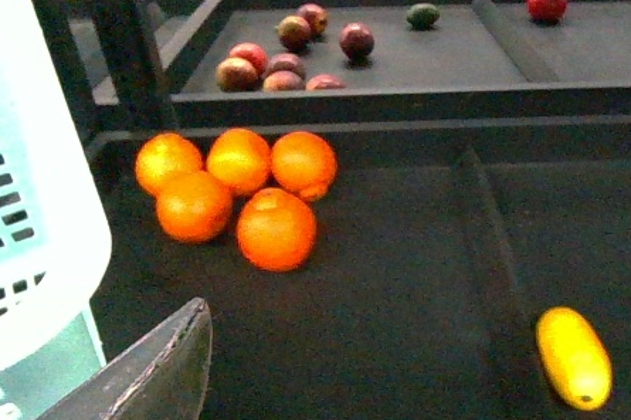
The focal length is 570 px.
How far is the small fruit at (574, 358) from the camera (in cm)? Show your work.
True span ≈ 10.8 cm
Endpoints: (550, 309), (598, 407)
Span in the image = √((598 − 550)² + (407 − 309)²) = 109 px
Distance from the camera = focal length × true span / span in the image = 570 × 10.8 / 109 = 56.5 cm
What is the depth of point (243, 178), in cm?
72.9
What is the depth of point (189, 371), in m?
0.089
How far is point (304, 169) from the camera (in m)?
0.743
